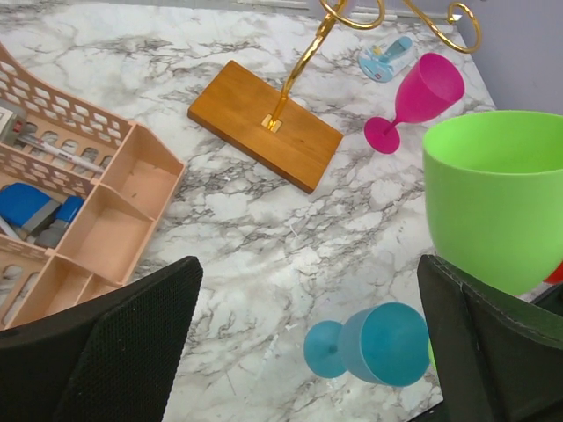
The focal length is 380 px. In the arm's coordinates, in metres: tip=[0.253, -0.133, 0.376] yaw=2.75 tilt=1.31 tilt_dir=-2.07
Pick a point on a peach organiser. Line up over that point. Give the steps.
Peach organiser: pixel (58, 277)
Where the gripper would land: (200, 343)
Error right in the image ≈ -0.153 m
Error up in the image ≈ 0.055 m
Image right, in the arm's axes = (cos(yaw), sin(yaw)) = (cos(2.75), sin(2.75)) = (-0.924, 0.382)
Image up, in the arm's axes = (-sin(yaw), cos(yaw)) = (-0.382, -0.924)
Move = error right × image right + error up × image up = -0.153 × (-0.924, 0.382) + 0.055 × (-0.382, -0.924) = (0.120, -0.109) m
New position = tip + move = (0.253, -0.133) + (0.120, -0.109) = (0.373, -0.242) m
Distance to move = √(0.120² + (-0.109)²) = 0.162 m
Lined up to begin with (within 0.02 m)? 0.162 ≥ 0.02, so no
